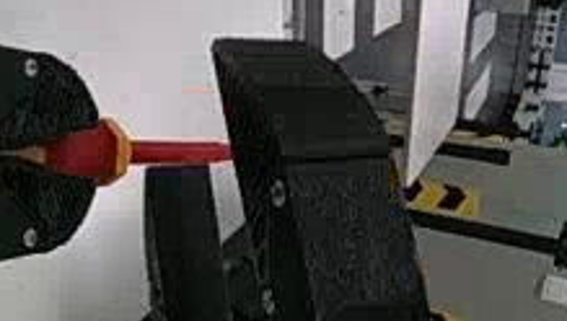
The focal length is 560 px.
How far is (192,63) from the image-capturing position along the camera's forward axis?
49.7cm

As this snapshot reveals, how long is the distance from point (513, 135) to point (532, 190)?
361 millimetres

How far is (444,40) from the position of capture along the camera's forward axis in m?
1.45

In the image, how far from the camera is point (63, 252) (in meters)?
0.40

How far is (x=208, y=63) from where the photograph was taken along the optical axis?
519 millimetres

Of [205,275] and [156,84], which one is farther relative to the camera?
[156,84]

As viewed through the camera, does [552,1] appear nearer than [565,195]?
No

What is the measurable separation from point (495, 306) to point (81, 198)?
2.67 metres

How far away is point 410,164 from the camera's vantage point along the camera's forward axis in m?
1.36

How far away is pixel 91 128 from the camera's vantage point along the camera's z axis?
0.19 meters

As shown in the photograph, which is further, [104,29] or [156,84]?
[156,84]

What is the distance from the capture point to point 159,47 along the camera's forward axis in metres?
0.45

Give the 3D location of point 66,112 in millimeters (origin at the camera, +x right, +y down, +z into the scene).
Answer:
(-67, -15, 172)

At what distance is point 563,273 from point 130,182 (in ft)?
7.63

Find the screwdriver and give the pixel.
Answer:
(172, 154)

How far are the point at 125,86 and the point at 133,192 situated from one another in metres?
0.09

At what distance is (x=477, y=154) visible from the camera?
2.33m

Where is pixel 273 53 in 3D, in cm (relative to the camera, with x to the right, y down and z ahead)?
(-0.3, -2.5, 13.3)
